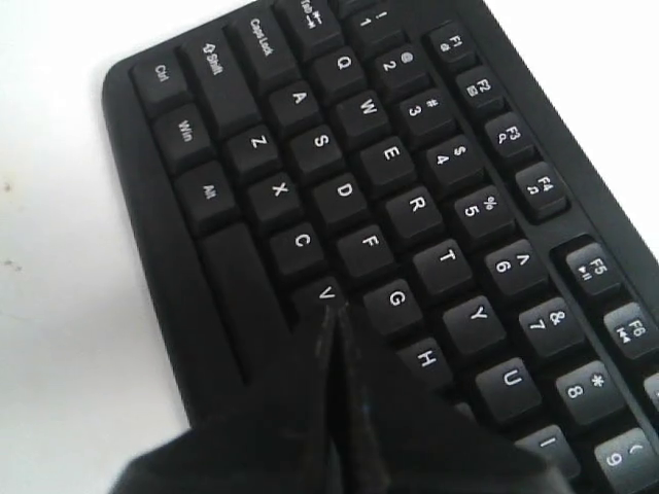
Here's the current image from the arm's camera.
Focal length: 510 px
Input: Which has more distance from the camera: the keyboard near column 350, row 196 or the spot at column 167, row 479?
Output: the keyboard near column 350, row 196
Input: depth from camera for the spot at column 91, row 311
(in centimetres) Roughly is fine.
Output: approximately 18 cm
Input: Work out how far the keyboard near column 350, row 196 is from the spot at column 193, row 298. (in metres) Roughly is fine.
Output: approximately 0.06 m
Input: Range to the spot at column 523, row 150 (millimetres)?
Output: approximately 160 mm
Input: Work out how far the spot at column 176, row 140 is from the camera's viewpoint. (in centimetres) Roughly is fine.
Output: approximately 17 cm
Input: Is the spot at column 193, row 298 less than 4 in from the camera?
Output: no
